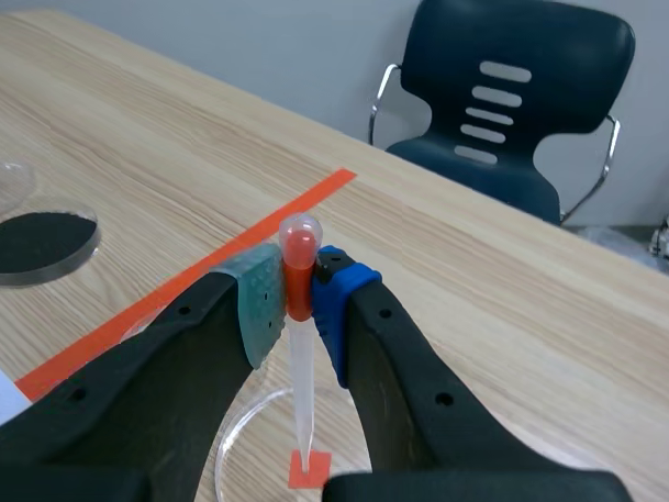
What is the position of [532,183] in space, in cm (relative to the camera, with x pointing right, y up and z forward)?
(47.6, 16.2, 102.7)

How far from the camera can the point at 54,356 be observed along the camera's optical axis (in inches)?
10.13

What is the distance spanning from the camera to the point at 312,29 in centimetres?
99.5

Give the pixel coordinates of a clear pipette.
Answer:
(299, 355)

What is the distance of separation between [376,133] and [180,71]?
2.171ft

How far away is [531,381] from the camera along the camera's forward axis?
0.279 m

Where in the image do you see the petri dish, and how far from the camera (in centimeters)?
(267, 431), 23.7 centimeters

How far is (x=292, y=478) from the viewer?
0.723ft

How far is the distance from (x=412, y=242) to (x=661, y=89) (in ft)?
3.830

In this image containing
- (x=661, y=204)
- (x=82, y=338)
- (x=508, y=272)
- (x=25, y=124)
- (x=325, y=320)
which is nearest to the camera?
(x=325, y=320)

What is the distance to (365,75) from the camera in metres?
1.072

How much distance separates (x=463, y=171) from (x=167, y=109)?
0.736 metres

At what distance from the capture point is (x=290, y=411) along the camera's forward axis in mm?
248

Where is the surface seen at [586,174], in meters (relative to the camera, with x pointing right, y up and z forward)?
(0.703, 0.215, 1.184)

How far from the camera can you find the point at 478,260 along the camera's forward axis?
36.3 cm

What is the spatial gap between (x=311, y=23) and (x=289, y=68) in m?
0.117

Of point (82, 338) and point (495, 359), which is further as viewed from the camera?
point (495, 359)

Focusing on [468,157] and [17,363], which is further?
[468,157]

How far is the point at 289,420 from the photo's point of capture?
9.60 inches
